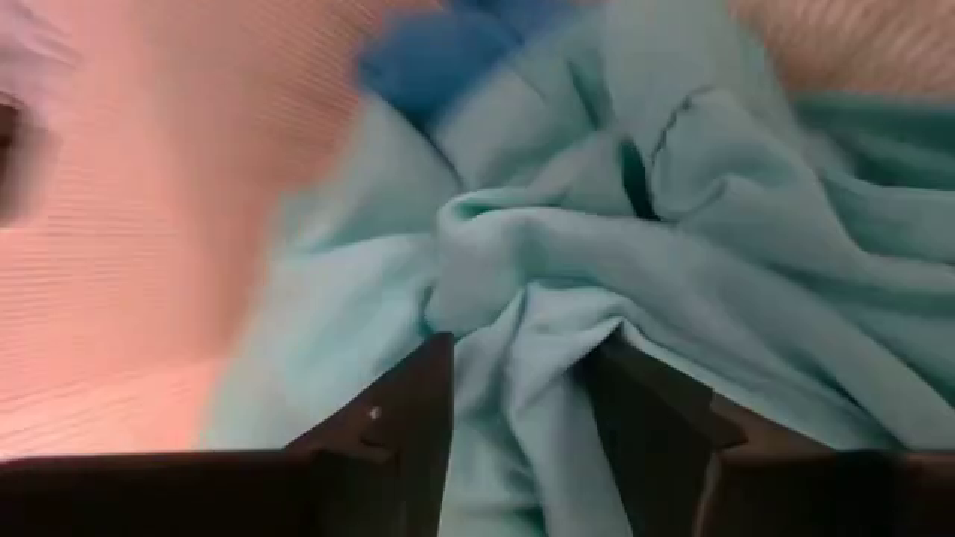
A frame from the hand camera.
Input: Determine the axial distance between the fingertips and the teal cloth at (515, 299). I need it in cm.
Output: 0.8 cm or so.
